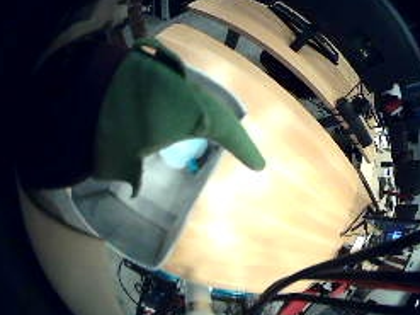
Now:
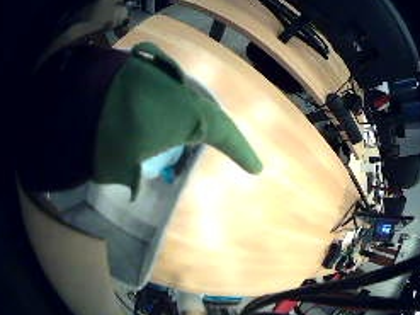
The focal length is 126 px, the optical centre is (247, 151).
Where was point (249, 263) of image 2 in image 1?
[259, 260]
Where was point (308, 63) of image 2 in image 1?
[318, 69]
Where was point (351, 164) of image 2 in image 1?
[362, 168]
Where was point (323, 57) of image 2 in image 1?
[333, 63]
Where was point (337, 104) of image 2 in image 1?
[347, 108]
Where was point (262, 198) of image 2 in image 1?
[275, 197]
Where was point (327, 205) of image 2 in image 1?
[337, 207]
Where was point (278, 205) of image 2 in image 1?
[289, 204]
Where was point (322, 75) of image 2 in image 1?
[332, 80]
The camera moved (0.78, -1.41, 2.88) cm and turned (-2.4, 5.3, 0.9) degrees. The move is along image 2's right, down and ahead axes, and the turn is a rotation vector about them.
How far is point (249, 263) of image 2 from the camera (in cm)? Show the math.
In image 1: (259, 260)
Lens distortion: too large to triangulate
Depth by eye: about 33.5 cm
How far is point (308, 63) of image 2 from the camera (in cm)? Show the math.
In image 1: (318, 69)
Lens distortion: too large to triangulate
Depth by eye: about 42.3 cm
